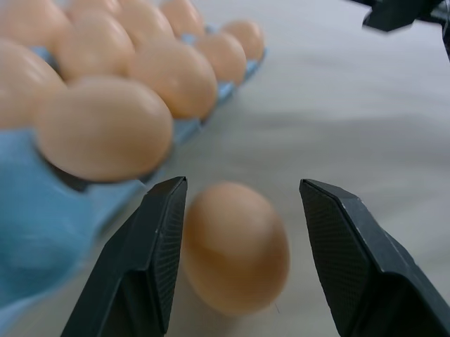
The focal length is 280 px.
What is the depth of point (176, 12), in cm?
21.8
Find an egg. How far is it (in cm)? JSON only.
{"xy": [235, 246], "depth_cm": 8.7}
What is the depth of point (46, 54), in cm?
15.0
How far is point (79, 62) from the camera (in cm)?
14.2
